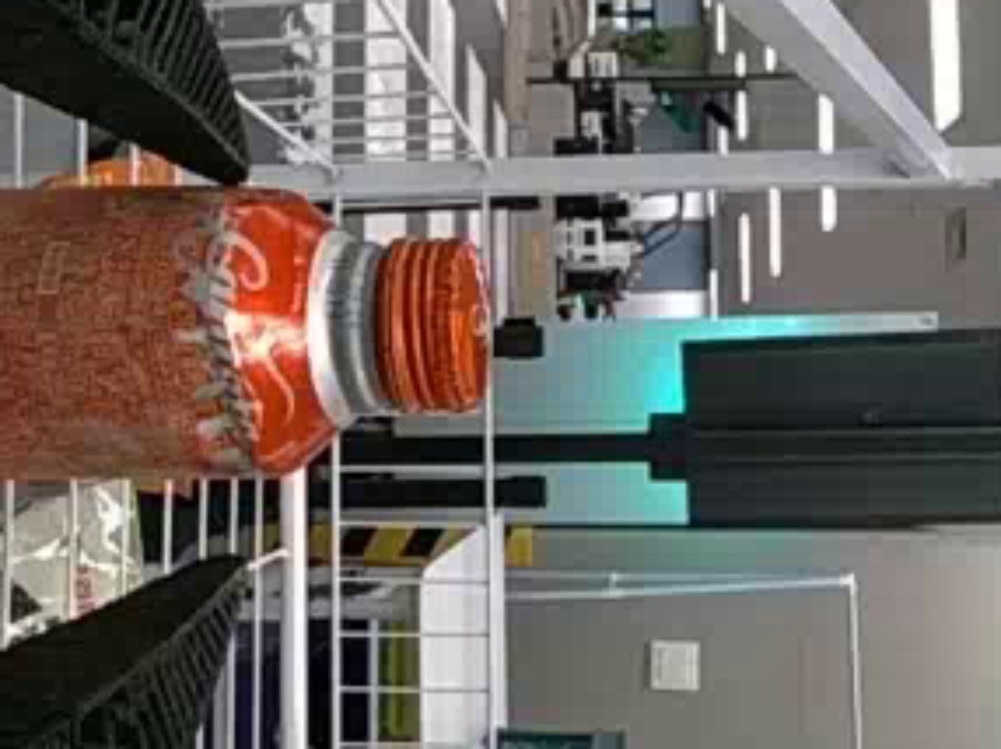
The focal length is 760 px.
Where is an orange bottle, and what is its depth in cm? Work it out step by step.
Location: (134, 327)
Endpoints: (203, 187), (203, 474)
Size in pixels = 474 − 187 = 287 px
Actual size ≈ 5.8 cm
Distance from the camera = focal length × actual size ÷ size in pixels = 760 × 5.8 ÷ 287 = 15.4 cm
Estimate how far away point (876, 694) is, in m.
1.867
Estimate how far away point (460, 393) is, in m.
0.156
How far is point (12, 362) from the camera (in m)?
0.142
